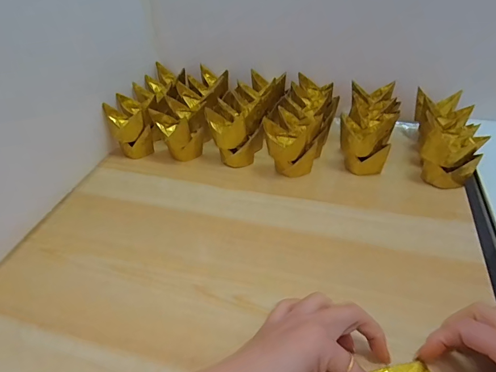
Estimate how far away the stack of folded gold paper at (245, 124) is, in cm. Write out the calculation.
Opposite edges: (260, 74), (223, 163)
True span ≈ 13.6 cm
Span in pixels = √((260 − 223)² + (163 − 74)²) = 96 px
Focal length ≈ 360 px
Distance from the camera = focal length × true span ÷ span in pixels = 360 × 13.6 ÷ 96 = 51.0 cm
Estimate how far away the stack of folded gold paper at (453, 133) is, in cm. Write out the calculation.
Opposite edges: (456, 92), (456, 188)
True span ≈ 12.1 cm
Span in pixels = 188 − 92 = 96 px
Distance from the camera = focal length × true span ÷ span in pixels = 360 × 12.1 ÷ 96 = 45.4 cm
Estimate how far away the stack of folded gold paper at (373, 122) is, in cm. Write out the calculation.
Opposite edges: (356, 82), (353, 174)
True span ≈ 12.0 cm
Span in pixels = √((356 − 353)² + (174 − 82)²) = 92 px
Distance from the camera = focal length × true span ÷ span in pixels = 360 × 12.0 ÷ 92 = 47.0 cm
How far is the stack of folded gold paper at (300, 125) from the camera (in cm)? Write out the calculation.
Opposite edges: (311, 80), (280, 174)
True span ≈ 13.5 cm
Span in pixels = √((311 − 280)² + (174 − 80)²) = 99 px
Distance from the camera = focal length × true span ÷ span in pixels = 360 × 13.5 ÷ 99 = 49.1 cm
